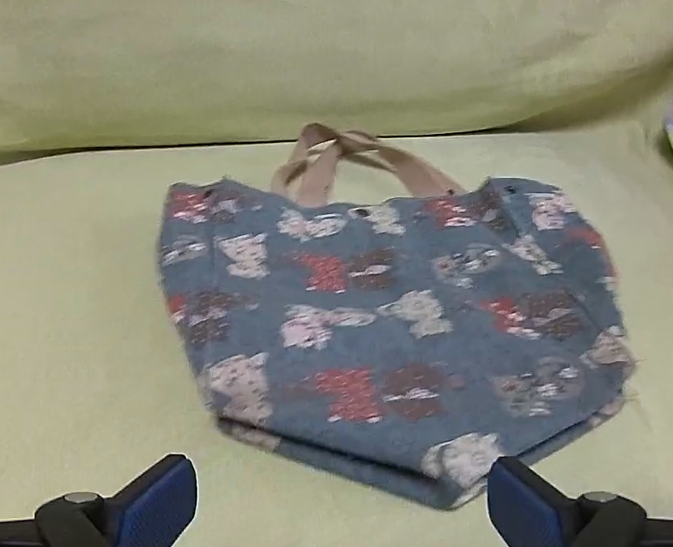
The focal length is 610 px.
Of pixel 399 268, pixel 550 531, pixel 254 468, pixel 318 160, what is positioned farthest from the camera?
pixel 318 160

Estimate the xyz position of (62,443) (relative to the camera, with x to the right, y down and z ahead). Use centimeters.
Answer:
(-16.5, 9.9, 33.0)

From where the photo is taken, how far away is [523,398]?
0.314 m

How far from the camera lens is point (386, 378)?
328mm

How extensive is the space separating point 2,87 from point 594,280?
0.626 metres

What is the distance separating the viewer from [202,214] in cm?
45.9

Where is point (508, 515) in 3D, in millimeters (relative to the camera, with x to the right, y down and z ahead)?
(37, 52, 121)

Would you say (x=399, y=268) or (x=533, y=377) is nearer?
(x=533, y=377)

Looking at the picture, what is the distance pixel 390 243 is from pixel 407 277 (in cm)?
5.1

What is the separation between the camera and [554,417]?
304 millimetres

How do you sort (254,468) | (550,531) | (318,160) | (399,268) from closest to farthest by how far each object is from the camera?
(550,531), (254,468), (399,268), (318,160)

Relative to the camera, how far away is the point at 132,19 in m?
0.582

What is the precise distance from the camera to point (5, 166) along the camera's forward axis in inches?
25.62

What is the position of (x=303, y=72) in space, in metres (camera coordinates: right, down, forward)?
(-0.036, -0.219, 0.639)

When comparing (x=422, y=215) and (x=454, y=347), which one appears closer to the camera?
(x=454, y=347)

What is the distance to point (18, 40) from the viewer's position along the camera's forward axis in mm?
571

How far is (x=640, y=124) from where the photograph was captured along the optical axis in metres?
0.746

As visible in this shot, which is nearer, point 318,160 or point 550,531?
point 550,531

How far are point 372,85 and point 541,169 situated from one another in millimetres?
207

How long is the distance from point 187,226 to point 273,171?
19.4 centimetres

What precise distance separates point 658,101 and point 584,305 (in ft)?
1.639

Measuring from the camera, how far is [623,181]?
646 millimetres

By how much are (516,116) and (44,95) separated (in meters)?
0.556
